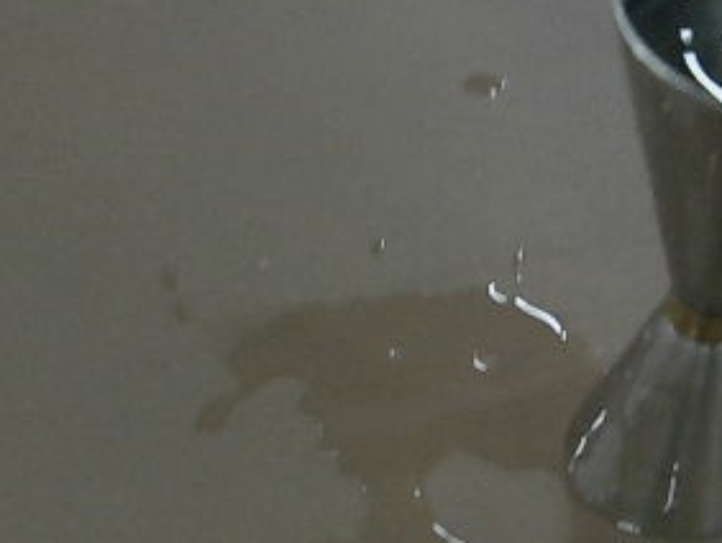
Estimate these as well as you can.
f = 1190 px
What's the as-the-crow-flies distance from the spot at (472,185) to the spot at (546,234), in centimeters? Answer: 2.4cm
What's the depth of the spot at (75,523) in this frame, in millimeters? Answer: 244mm
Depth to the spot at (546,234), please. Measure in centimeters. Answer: 28.9cm
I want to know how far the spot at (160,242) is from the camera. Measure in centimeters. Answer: 29.2cm
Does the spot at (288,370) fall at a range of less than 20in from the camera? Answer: yes
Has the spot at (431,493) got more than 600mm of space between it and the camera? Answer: no
